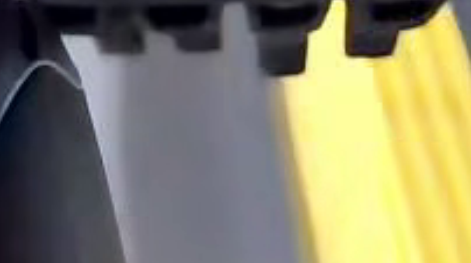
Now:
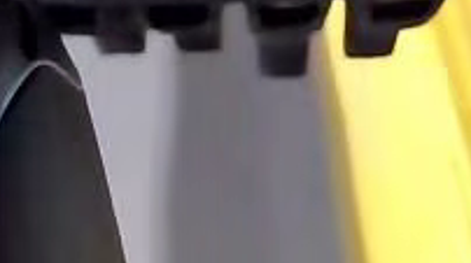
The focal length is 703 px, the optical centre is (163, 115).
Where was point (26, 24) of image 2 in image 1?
on the gripper
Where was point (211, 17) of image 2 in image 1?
on the gripper
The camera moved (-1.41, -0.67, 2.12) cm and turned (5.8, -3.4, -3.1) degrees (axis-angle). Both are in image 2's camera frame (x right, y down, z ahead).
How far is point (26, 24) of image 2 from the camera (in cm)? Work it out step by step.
In image 1: it moves with the camera, so can't triangulate
Depth by eye ≈ 7.4 cm
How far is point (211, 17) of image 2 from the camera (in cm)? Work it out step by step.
In image 1: it moves with the camera, so can't triangulate
Depth by eye ≈ 9.5 cm
